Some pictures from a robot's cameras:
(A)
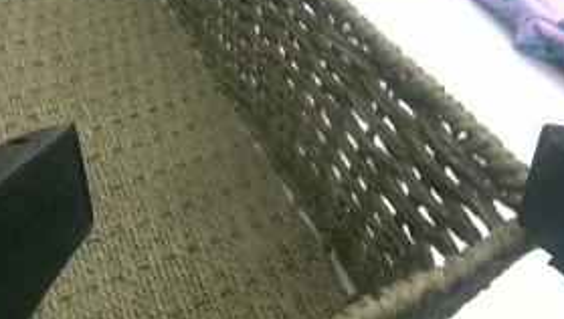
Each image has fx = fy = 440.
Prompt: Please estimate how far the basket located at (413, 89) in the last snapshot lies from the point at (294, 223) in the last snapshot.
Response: Best guess: 4.6 inches.

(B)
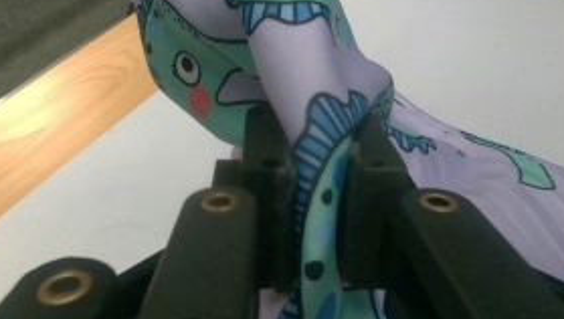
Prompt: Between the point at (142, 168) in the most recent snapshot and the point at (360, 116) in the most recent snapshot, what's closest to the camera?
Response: I'd say the point at (360, 116) in the most recent snapshot.

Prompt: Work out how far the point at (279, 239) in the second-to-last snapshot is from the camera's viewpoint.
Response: It's about 8.8 inches away.

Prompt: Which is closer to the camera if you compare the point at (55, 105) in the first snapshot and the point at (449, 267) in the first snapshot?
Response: It looks like the point at (449, 267) in the first snapshot is nearer.

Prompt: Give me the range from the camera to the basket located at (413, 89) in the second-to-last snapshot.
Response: Its depth is about 5.1 inches.

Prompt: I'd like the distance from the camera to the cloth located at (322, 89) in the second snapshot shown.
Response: The cloth located at (322, 89) in the second snapshot shown sits about 3.7 inches away.

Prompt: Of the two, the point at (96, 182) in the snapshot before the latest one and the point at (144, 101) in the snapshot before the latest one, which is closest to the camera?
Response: The point at (96, 182) in the snapshot before the latest one is in front.

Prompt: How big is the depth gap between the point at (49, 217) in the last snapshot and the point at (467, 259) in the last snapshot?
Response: 8.1 inches farther.

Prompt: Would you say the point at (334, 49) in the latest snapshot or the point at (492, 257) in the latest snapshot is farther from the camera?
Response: I think the point at (334, 49) in the latest snapshot.

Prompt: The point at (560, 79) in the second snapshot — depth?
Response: Estimated at 14.3 inches.

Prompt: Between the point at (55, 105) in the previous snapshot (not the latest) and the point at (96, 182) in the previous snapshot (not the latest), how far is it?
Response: It's about 2.7 inches.

